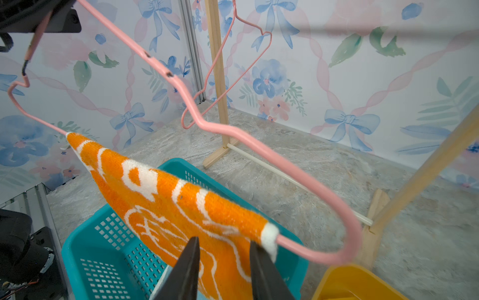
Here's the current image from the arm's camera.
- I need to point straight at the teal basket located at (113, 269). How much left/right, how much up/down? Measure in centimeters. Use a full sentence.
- Aiming the tool tip at the teal basket without moving forward requires 23.4 cm left and 26.5 cm down.
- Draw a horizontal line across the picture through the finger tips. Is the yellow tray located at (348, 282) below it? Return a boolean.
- True.
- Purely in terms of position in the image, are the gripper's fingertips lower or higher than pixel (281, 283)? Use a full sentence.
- In the image, the gripper's fingertips appear higher than pixel (281, 283).
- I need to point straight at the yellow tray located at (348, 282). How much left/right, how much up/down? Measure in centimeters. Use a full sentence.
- Aiming the tool tip at the yellow tray without moving forward requires 20.5 cm right and 23.2 cm down.
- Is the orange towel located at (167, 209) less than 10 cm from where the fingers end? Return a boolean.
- True
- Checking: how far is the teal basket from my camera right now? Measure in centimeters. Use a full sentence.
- Relative to the camera, the teal basket sits at a depth of 33.9 cm.
